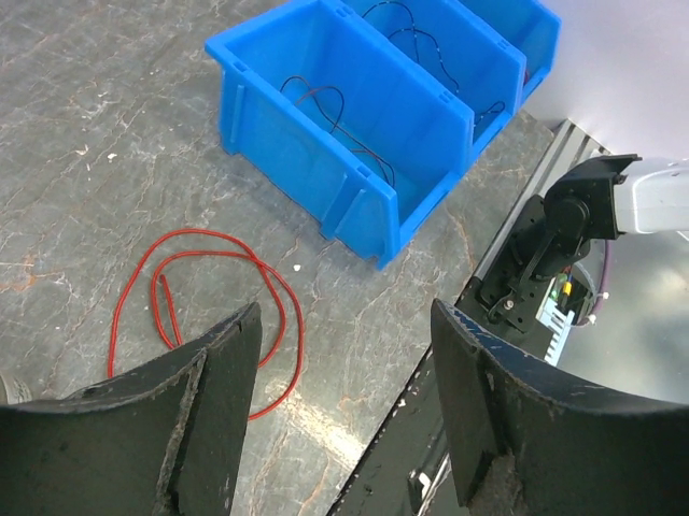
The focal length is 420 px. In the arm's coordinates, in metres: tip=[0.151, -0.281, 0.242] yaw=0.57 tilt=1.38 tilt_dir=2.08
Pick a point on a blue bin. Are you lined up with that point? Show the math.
Blue bin: pixel (398, 115)
Spot straight below the gripper: (259, 413)
Offset right in the picture ~ 0.108 m
Offset up in the picture ~ 0.298 m
Picture right, in the arm's axes = (cos(yaw), sin(yaw)) = (cos(0.57), sin(0.57)) = (0.842, 0.540)
Picture up, in the arm's axes = (-sin(yaw), cos(yaw)) = (-0.540, 0.842)
Move = offset right * picture right + offset up * picture up = 0.108 * (0.842, 0.540) + 0.298 * (-0.540, 0.842) = (-0.070, 0.309) m
Target = tip + move = (0.151, -0.281) + (-0.070, 0.309) = (0.081, 0.028) m
Distance to move = sqrt((-0.070)**2 + 0.309**2) = 0.317 m
Lined up (within 0.02 m)? 0.317 >= 0.02, so no
